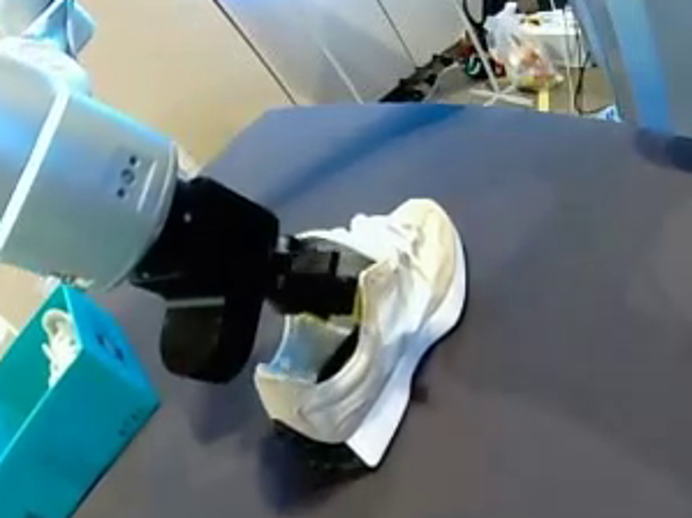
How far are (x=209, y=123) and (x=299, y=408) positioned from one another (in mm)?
2228

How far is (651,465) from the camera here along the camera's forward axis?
267 mm

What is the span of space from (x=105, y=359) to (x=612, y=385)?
57.3 cm

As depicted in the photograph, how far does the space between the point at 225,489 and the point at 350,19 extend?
258.1 centimetres

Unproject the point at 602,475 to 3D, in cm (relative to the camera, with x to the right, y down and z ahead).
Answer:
(18.2, 14.0, 28.2)

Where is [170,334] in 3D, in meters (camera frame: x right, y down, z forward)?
(-0.115, 0.046, 0.303)

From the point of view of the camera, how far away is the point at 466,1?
2679 millimetres

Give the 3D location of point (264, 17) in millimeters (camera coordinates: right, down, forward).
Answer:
(-386, -1252, 2254)

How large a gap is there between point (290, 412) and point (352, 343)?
0.099m

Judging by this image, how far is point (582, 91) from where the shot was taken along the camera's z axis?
2.069 m

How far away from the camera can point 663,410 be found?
290 mm

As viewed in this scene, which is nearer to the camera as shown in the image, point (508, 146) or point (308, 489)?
point (308, 489)

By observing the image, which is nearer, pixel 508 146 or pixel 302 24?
pixel 508 146

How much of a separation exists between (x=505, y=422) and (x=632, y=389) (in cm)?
10.6

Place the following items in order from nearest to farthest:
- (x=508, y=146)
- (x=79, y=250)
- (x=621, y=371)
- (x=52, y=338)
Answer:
(x=79, y=250) → (x=621, y=371) → (x=508, y=146) → (x=52, y=338)

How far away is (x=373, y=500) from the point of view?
0.357m

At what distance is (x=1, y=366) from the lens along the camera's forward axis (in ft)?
2.476

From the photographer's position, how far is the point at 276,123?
1.169 meters

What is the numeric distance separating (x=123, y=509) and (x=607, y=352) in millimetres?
556

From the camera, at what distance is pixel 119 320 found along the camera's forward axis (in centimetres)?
87.4

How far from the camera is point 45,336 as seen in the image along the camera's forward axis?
0.796 meters

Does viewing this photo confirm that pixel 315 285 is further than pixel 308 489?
No

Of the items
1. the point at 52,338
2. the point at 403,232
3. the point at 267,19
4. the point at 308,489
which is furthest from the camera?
the point at 267,19
